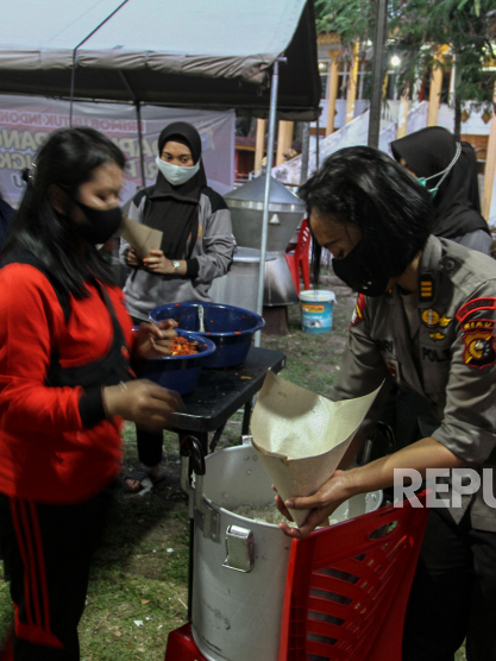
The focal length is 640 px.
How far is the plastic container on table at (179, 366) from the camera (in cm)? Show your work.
Edges: (193, 331), (163, 387)
Actual span ≈ 23.0 cm
Span in pixels = √((193 - 163)² + (387 - 331)²) = 64 px
Depth = focal length × actual span / span in pixels = 640 × 23.0 / 64 = 230.0 cm
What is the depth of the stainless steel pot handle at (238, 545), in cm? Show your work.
Edges: (241, 526), (238, 570)
Actual span ≈ 11.5 cm
Span in pixels = √((241 - 238)² + (570 - 526)²) = 44 px
Depth = focal length × actual span / span in pixels = 640 × 11.5 / 44 = 167.3 cm
